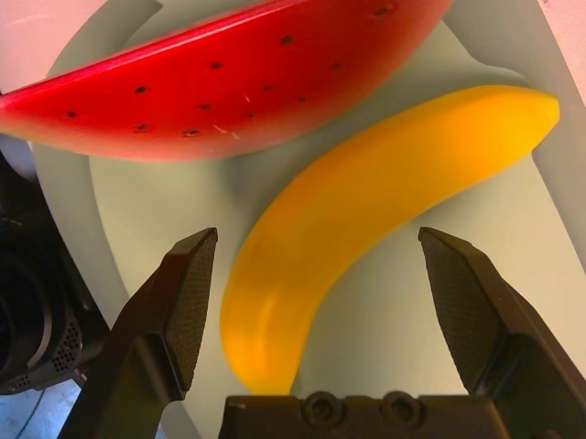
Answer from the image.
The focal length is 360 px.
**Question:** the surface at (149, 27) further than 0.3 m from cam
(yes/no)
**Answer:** No

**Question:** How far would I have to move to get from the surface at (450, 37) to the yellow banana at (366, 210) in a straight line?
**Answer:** Roughly 0.073 m

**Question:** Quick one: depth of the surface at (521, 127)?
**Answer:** Roughly 0.125 m

